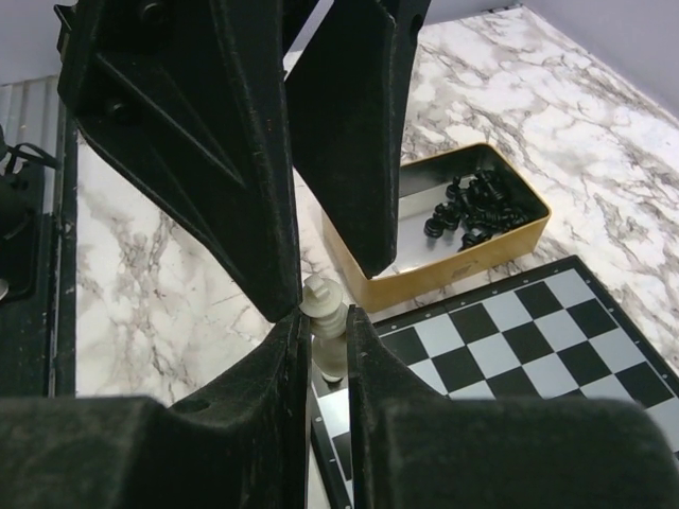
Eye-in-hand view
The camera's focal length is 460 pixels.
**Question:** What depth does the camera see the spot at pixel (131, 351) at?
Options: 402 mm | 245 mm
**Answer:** 402 mm

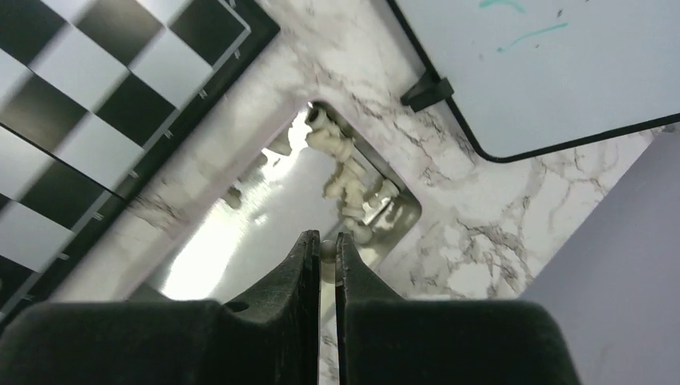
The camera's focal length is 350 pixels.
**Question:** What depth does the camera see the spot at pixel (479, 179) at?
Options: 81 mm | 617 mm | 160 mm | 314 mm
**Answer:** 314 mm

